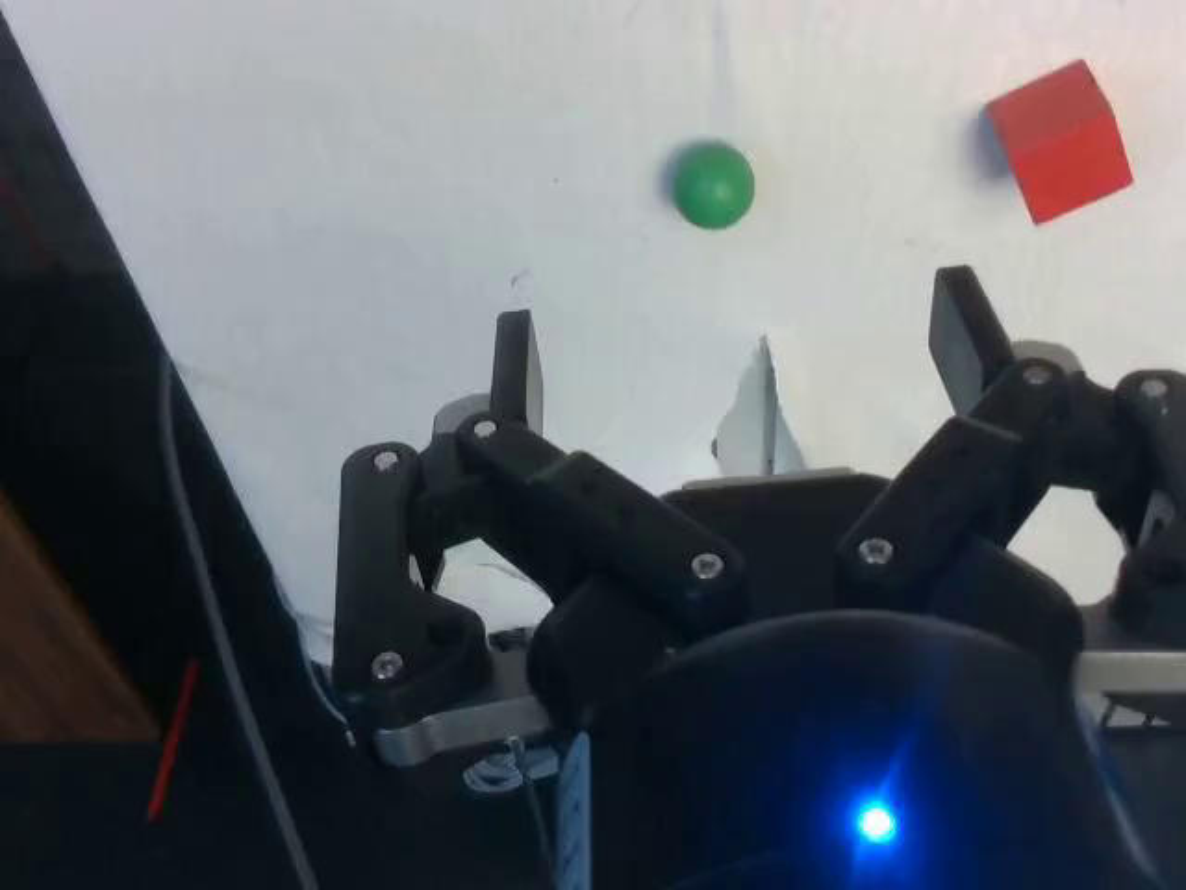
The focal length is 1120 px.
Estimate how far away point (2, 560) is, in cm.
112.7
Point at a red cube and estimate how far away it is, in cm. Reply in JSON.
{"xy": [1057, 121], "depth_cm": 53.6}
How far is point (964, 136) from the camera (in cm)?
59.2
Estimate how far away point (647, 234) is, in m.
0.641
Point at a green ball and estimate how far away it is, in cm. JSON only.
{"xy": [714, 177], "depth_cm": 56.9}
